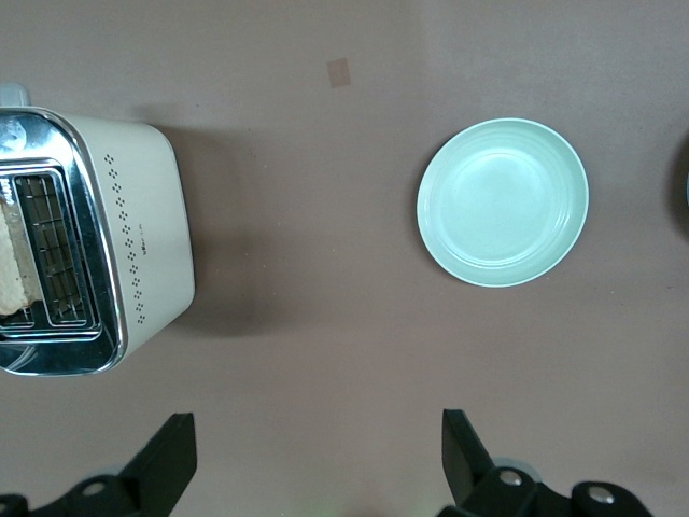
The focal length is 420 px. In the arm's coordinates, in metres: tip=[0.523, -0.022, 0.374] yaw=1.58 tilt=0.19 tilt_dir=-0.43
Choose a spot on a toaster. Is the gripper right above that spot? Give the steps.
Toaster: pixel (129, 237)
Where the gripper would land: (363, 235)
Gap right in the image ~ -0.221 m
Gap up in the image ~ 0.027 m
Image right, in the arm's axes = (cos(yaw), sin(yaw)) = (cos(1.58), sin(1.58)) = (-0.009, 1.000)
Image up, in the arm's axes = (-sin(yaw), cos(yaw)) = (-1.000, -0.009)
Move = gap right * image right + gap up * image up = -0.221 * (-0.009, 1.000) + 0.027 * (-1.000, -0.009) = (-0.025, -0.221) m
New position = tip + move = (0.523, -0.022) + (-0.025, -0.221) = (0.498, -0.243) m
Distance to move = sqrt((-0.025)**2 + (-0.221)**2) = 0.222 m
Lined up (within 0.02 m)? 0.222 >= 0.02, so no
